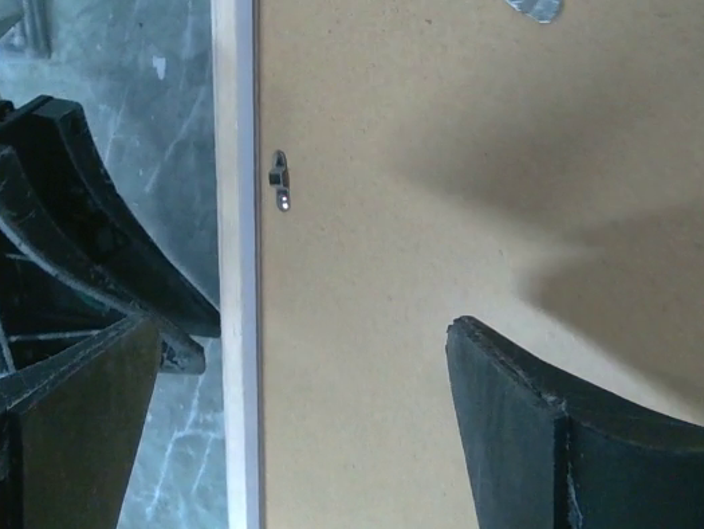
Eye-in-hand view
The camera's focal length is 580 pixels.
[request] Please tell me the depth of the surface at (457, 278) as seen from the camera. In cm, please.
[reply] 17.9
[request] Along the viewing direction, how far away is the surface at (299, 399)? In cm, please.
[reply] 24.4
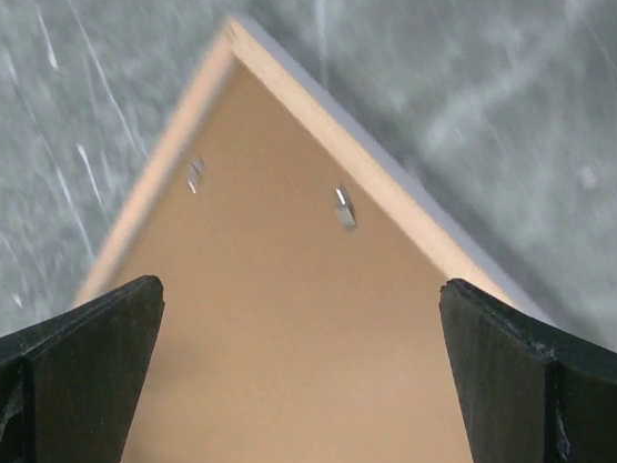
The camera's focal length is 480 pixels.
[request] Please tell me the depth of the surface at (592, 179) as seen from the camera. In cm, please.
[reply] 20.6
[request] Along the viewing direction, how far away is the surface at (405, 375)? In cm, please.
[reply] 27.6
